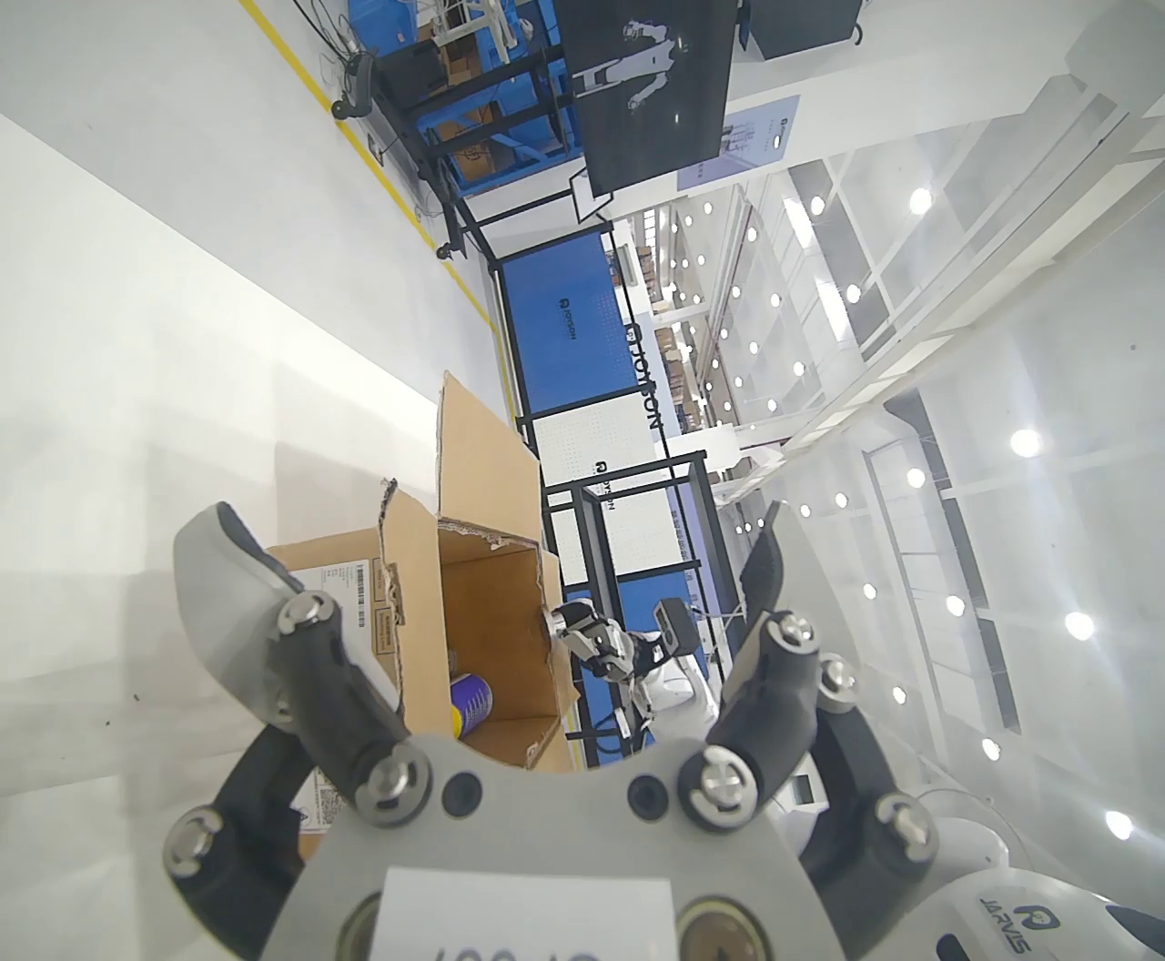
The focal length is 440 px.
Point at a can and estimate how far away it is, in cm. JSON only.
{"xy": [471, 695], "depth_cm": 52.2}
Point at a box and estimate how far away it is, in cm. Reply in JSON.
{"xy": [467, 581], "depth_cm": 61.6}
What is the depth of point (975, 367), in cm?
408.7
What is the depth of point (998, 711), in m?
4.264
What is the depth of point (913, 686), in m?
5.283
